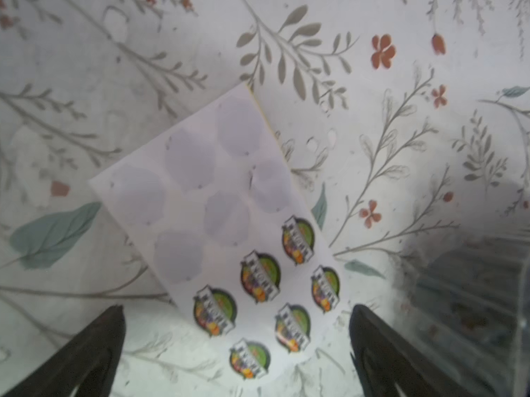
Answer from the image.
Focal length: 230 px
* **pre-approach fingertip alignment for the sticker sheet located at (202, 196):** left by 0.017 m, up by 0.039 m
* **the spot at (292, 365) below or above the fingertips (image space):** below
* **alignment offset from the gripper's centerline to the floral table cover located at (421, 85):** right by 0.094 m, up by 0.076 m
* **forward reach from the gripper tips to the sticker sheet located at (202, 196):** 0.024 m
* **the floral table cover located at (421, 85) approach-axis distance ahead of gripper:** 0.070 m
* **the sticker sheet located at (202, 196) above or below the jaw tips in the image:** above
